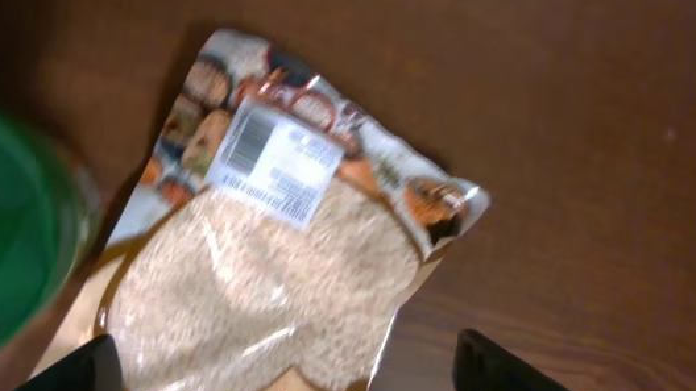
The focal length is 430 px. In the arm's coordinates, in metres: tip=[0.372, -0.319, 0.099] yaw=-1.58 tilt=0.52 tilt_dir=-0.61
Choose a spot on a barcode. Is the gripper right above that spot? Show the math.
Barcode: at (257, 127)
Where the gripper would land: (218, 275)
Offset right in the image ≈ 0.014 m
Offset up in the image ≈ 0.063 m
Image right, in the arm's axes = (cos(yaw), sin(yaw)) = (cos(-1.58), sin(-1.58)) = (-0.009, -1.000)
Image up, in the arm's axes = (-sin(yaw), cos(yaw)) = (1.000, -0.009)
Move = offset right × image right + offset up × image up = 0.014 × (-0.009, -1.000) + 0.063 × (1.000, -0.009) = (0.063, -0.015) m
Target = tip + move = (0.372, -0.319) + (0.063, -0.015) = (0.435, -0.334) m
Distance to move = √(0.063² + (-0.015)²) = 0.065 m
Lined up (within 0.02 m)? 0.065 ≥ 0.02, so no
